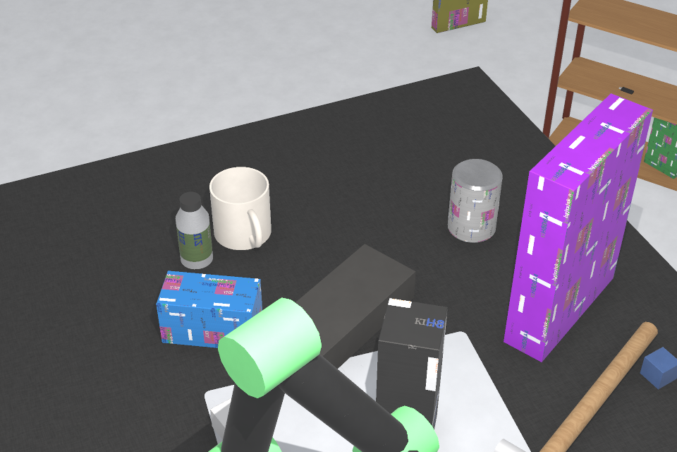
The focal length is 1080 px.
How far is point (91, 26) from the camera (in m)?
3.424
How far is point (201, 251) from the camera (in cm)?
158.4
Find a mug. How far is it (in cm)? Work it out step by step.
Pixel: (241, 217)
Opposite edges: (238, 167), (242, 249)
Apparent size = √((242 - 238)² + (249 - 167)²) = 82 px
Physical size ≈ 12.5 cm
Distance from the camera = focal length · physical size / apparent size = 1080 · 12.5 / 82 = 164.6 cm
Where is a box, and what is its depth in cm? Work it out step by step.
Pixel: (205, 306)
Opposite edges: (205, 346), (211, 275)
Apparent size = √((211 - 205)² + (346 - 275)²) = 71 px
Physical size ≈ 9.8 cm
Distance from the camera = focal length · physical size / apparent size = 1080 · 9.8 / 71 = 149.1 cm
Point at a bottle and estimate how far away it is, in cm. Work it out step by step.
Pixel: (193, 232)
Opposite edges: (177, 232), (209, 228)
Apparent size = √((209 - 177)² + (232 - 228)²) = 32 px
Physical size ≈ 4.7 cm
Distance from the camera = focal length · physical size / apparent size = 1080 · 4.7 / 32 = 158.6 cm
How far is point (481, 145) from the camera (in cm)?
183.3
